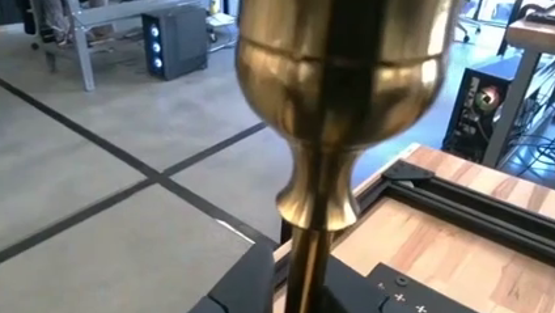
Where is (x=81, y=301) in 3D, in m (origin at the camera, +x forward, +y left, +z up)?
(1.499, 0.733, -0.543)

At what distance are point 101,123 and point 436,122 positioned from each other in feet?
7.291

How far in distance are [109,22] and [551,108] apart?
301.3 centimetres

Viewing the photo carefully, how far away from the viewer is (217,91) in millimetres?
3274

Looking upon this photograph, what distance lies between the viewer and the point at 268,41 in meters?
0.063

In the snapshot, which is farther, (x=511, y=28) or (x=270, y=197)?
(x=270, y=197)

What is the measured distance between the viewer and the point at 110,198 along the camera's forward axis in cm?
205.8

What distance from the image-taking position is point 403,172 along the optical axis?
69.5cm

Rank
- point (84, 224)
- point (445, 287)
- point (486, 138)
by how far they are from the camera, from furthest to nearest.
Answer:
1. point (486, 138)
2. point (84, 224)
3. point (445, 287)

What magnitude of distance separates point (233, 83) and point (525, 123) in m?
2.020

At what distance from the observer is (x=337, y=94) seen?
62 mm

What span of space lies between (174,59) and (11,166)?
1.544 meters

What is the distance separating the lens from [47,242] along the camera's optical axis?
5.764ft

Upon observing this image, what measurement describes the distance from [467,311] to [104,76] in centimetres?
356.5

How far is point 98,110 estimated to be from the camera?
9.459 feet

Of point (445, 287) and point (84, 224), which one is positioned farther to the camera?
point (84, 224)

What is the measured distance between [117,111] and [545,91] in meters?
2.738

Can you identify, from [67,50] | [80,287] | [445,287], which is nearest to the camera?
[445,287]

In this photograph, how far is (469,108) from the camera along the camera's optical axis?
2431 millimetres

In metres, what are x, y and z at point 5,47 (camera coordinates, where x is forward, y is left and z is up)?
(3.949, 2.605, 1.045)

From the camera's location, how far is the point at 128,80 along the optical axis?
336.9 centimetres

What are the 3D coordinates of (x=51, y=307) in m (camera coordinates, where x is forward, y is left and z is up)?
(1.473, 0.838, -0.557)

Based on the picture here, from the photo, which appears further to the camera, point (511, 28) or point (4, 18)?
point (4, 18)
